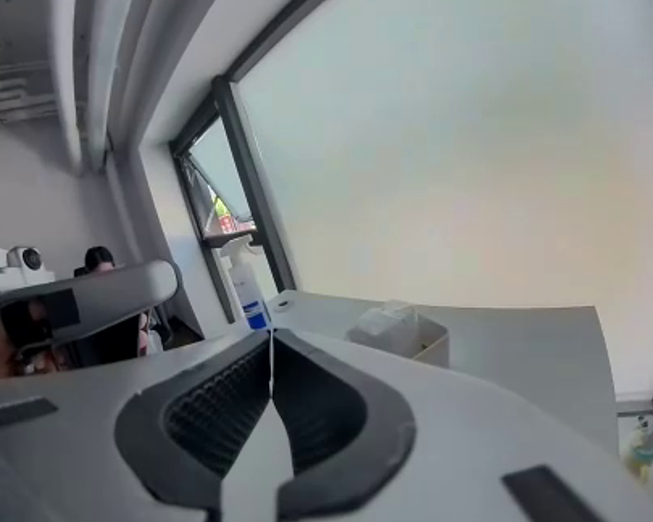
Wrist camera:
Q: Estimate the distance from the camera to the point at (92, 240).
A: approx. 172.3 cm
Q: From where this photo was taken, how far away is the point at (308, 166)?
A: approx. 97.4 cm
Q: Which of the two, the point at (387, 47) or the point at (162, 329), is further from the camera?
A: the point at (162, 329)
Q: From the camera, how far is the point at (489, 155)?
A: approx. 60.1 cm
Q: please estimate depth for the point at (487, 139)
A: approx. 58.3 cm
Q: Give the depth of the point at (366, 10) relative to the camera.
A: approx. 55.0 cm
